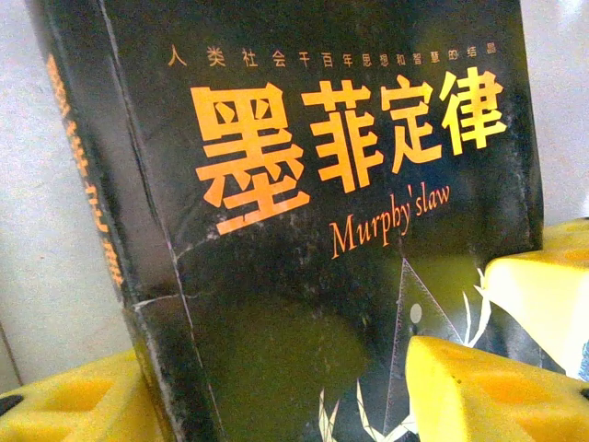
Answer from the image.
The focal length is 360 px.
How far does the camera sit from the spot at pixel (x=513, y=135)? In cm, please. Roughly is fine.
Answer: 14 cm
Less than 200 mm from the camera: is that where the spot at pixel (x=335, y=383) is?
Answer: Yes
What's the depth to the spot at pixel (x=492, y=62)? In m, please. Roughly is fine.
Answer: 0.13 m
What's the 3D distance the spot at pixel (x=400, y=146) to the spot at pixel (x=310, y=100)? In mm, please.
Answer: 36 mm
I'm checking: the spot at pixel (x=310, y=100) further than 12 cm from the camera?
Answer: No
